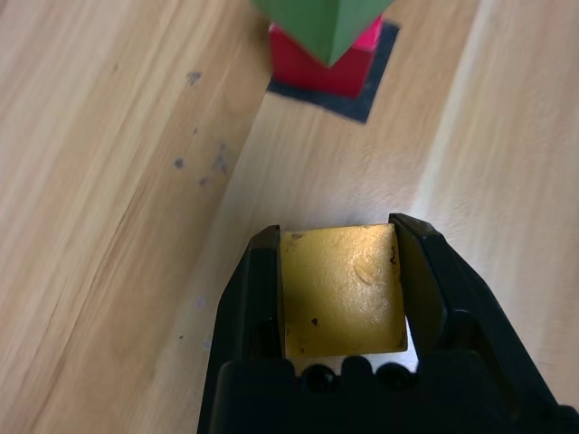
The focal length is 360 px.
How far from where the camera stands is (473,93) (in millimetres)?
163

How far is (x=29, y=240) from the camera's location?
0.525 ft

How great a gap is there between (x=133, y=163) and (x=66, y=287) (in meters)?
0.06

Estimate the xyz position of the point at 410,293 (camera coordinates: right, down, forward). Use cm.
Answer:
(3.6, 2.2, 10.7)

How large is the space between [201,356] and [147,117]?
0.11 meters

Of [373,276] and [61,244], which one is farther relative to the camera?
[61,244]

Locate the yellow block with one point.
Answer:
(341, 289)

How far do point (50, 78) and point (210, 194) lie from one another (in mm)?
97

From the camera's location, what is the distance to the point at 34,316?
156mm

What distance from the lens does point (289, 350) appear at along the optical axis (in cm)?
11.6

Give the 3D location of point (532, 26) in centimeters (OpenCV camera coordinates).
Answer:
(11.3, -9.0, 16.6)

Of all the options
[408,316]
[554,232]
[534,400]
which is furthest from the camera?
[554,232]

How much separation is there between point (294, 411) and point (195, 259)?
0.364 feet

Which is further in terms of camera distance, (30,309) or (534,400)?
(30,309)

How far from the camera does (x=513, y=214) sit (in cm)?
15.6

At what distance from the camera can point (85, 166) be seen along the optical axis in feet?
0.54

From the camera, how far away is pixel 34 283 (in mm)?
158

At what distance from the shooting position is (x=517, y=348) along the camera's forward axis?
0.07 metres
